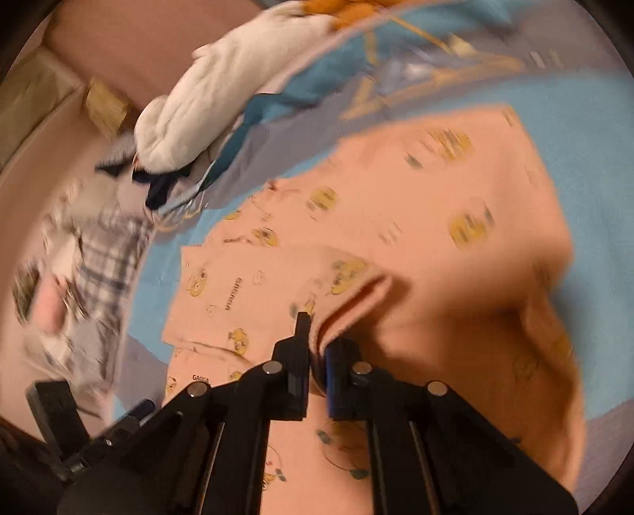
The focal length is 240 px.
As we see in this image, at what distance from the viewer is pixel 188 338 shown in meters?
0.211

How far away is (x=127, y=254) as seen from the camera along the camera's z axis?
68.5 centimetres

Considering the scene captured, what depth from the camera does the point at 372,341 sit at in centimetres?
11.8

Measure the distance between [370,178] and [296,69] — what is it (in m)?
0.264

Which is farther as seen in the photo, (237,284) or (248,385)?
(237,284)

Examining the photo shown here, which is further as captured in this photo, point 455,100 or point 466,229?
point 455,100

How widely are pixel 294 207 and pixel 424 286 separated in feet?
0.458

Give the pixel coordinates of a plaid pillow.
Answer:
[99, 253]

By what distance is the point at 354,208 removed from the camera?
0.168 meters

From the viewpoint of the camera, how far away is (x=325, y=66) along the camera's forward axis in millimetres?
272

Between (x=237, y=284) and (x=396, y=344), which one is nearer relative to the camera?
(x=396, y=344)

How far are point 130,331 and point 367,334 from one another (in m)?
0.585

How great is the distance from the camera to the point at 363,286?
115 mm

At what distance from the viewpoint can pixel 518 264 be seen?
0.083m

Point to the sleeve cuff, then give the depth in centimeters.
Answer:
(352, 293), 11.3 centimeters

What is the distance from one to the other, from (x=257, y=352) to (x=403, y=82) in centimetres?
31.9

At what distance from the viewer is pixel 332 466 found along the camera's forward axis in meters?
0.092

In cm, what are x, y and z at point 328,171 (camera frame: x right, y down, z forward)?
(0.9, -7.7, 20.5)

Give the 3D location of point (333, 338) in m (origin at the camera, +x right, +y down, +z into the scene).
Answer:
(0.007, 0.035, 0.101)
